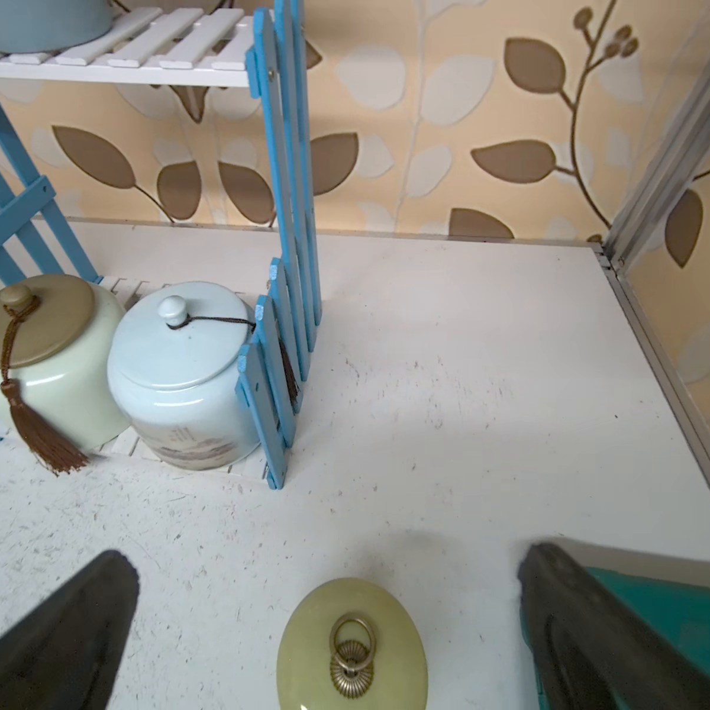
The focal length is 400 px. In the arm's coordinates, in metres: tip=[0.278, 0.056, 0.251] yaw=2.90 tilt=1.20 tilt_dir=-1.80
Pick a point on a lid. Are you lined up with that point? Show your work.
Lid: at (52, 326)
Going straight down, the gripper lands at: (331, 659)
Error right in the picture ≈ -0.214 m
Error up in the picture ≈ 0.190 m
Picture right, in the arm's axes = (cos(yaw), sin(yaw)) = (cos(2.90), sin(2.90)) = (-0.971, 0.239)
Picture up, in the arm's axes = (-sin(yaw), cos(yaw)) = (-0.239, -0.971)
Move = error right × picture right + error up × picture up = -0.214 × (-0.971, 0.239) + 0.190 × (-0.239, -0.971) = (0.162, -0.236) m
New position = tip + move = (0.278, 0.056) + (0.162, -0.236) = (0.440, -0.180) m
Length of the move = √(0.162² + (-0.236)²) = 0.286 m
Lined up (within 0.02 m)? 0.286 ≥ 0.02, so no
